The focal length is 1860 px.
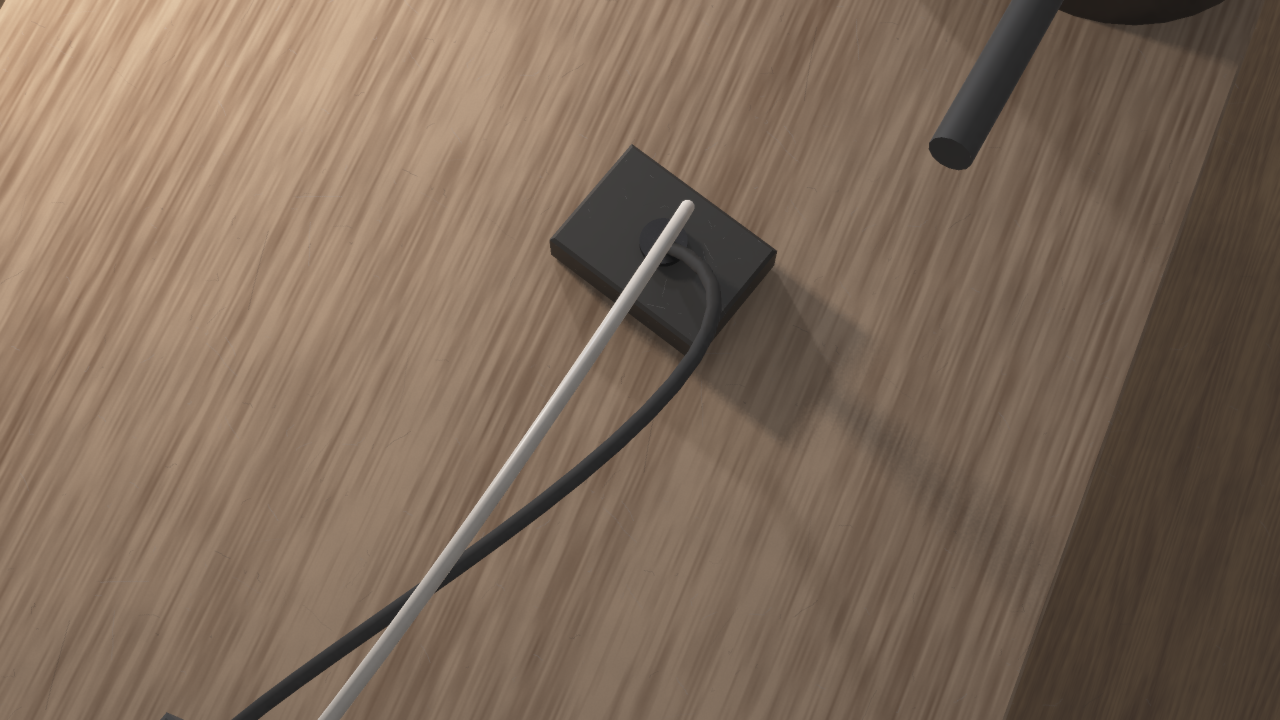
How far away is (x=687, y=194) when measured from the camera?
972mm

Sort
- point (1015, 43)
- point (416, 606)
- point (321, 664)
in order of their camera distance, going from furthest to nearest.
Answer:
point (1015, 43) > point (321, 664) > point (416, 606)

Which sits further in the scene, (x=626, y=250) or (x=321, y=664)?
(x=626, y=250)

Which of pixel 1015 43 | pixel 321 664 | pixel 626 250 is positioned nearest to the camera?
pixel 321 664

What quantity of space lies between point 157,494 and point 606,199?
27.6 centimetres

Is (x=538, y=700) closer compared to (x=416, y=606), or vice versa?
(x=416, y=606)

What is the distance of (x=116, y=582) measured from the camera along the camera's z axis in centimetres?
94.0

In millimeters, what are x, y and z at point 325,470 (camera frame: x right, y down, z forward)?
(-162, 57, 957)

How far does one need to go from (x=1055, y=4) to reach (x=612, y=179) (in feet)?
0.789

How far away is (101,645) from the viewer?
0.931 meters

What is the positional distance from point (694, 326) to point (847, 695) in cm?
20.0

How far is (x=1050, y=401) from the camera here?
0.969 m

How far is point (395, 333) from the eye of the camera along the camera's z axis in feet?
3.208

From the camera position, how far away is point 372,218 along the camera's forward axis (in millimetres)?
996

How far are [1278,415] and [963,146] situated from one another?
1.185 meters

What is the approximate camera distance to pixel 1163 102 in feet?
3.339

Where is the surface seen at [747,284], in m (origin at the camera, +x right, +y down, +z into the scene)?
(0.055, -0.039, 0.959)

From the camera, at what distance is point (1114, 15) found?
40.20 inches

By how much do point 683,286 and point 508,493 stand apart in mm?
139

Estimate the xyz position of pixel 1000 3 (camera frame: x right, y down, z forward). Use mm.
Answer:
(200, -198, 1034)

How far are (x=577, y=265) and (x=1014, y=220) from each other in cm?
23.6

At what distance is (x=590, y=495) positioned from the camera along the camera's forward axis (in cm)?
95.4

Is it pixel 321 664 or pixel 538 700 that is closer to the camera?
pixel 321 664
